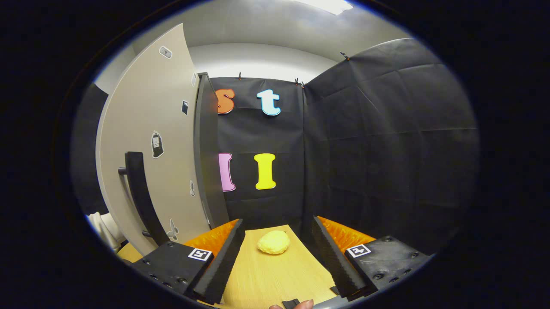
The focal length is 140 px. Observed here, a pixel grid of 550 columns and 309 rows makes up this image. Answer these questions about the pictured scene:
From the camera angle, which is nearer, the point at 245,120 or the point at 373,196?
the point at 373,196

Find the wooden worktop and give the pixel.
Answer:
[275,279]

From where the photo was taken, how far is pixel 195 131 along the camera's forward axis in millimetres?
335

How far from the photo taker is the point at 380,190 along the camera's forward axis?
1.469 feet

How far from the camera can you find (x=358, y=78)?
506 mm

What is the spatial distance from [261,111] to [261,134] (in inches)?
7.42

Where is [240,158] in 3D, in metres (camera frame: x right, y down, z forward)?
(-0.226, 0.002, 0.859)

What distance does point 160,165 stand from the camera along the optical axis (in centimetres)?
16.7

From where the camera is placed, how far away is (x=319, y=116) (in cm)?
83.8

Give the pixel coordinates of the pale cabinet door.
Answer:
(145, 142)

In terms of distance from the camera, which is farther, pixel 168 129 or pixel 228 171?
pixel 228 171

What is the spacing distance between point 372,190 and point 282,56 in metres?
1.53

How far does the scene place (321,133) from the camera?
0.83 meters

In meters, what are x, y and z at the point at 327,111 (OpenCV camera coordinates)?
(0.318, -0.329, 0.771)

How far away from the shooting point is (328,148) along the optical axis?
77.0cm

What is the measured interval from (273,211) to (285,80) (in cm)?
121.2

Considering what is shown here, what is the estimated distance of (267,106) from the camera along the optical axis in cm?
91.4

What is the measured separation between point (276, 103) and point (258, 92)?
6.62 inches

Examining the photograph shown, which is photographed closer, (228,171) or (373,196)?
(373,196)
